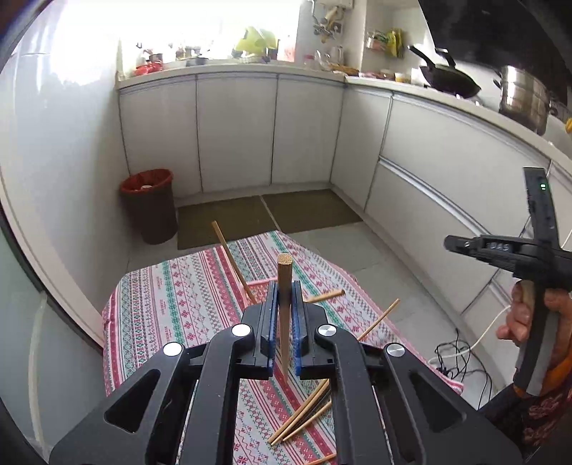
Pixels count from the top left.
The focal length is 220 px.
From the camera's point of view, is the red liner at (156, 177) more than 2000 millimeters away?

nope

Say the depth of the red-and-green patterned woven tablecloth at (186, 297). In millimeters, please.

The camera is 453 millimeters from the red-and-green patterned woven tablecloth at (186, 297).

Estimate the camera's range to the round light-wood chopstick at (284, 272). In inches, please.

Looks like 4.3 inches.

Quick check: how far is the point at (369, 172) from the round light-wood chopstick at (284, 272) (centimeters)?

Around 111.0 centimeters, point to point.

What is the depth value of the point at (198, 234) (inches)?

41.1 inches or so.

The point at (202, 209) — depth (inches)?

The depth is 48.2 inches.

